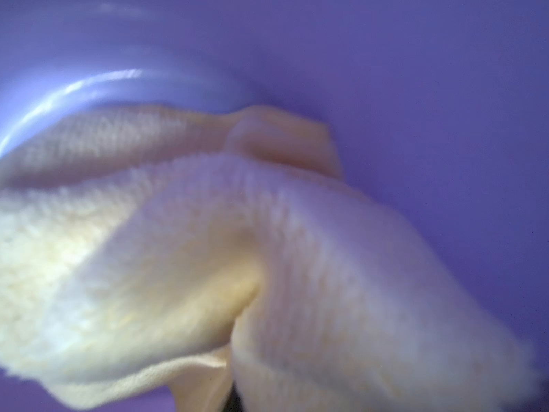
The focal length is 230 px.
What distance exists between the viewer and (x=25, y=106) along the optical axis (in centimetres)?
8.3

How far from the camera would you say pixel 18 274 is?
5.6 centimetres

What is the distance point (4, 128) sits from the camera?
8.1 centimetres

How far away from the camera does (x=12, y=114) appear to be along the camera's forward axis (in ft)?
0.267

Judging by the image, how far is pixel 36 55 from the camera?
80 millimetres

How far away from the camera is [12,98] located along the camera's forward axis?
8.0 centimetres

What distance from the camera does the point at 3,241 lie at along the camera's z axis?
5.5 centimetres

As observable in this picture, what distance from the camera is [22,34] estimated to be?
3.00 inches
